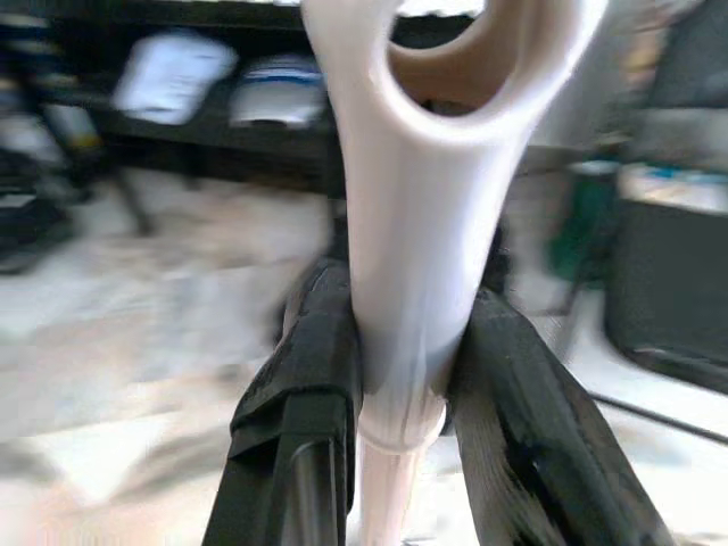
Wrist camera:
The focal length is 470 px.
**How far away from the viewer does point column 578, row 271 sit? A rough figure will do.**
856 millimetres.

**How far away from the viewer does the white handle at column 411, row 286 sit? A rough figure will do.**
69 millimetres.

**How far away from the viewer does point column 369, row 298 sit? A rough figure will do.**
75 millimetres.

